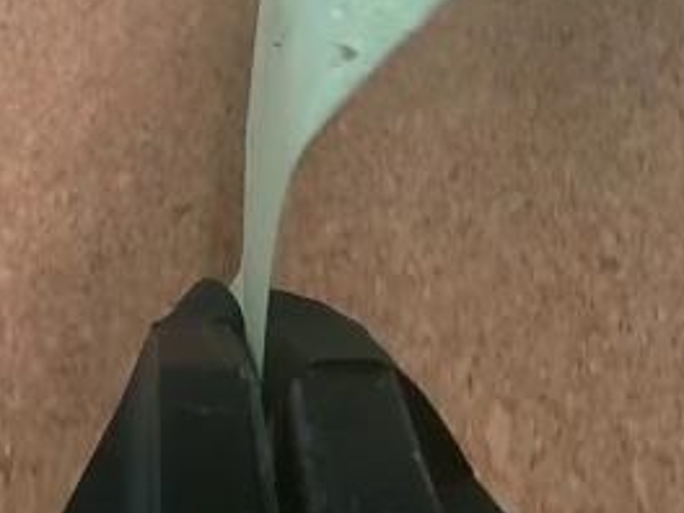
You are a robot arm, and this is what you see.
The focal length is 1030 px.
* **distance from camera to point (187,24):** 19.9 cm.
* **point (654,107) camera distance:** 18.2 cm.
* **camera-to-point (117,358) distance:** 14.5 cm.
* **camera depth of point (571,146):** 17.5 cm.
* **viewer distance to point (519,55):** 19.1 cm.
* **point (643,195) depth (from camera):** 16.7 cm.
* **direct distance point (462,213)–point (519,55):** 4.2 cm.
